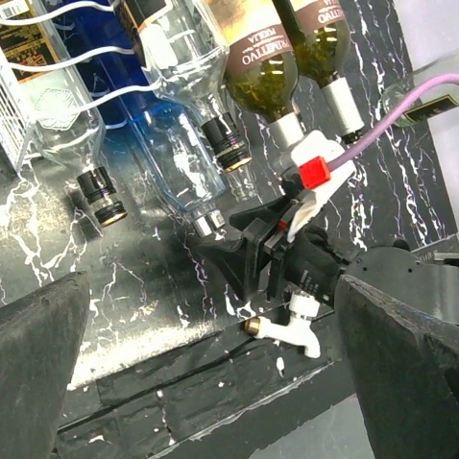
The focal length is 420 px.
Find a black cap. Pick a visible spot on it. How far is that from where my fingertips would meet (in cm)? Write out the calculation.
Where the fingertips would meet: at (210, 282), depth ≈ 14.9 cm
Black cap: at (229, 144), depth ≈ 36.3 cm
Ahead = object depth - fingertip depth = 36.3 - 14.9 = 21.4 cm
Right of the fingertips ≈ 1.3 cm
Down from the fingertips ≈ -9.5 cm
Total distance = sqrt(ahead^2 + right^2 + down^2) = sqrt(21.4^2 + 1.3^2 + (-9.5)^2) = 23.4 cm
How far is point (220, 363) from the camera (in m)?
0.504
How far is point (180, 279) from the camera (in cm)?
48.8
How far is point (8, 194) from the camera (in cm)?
40.9
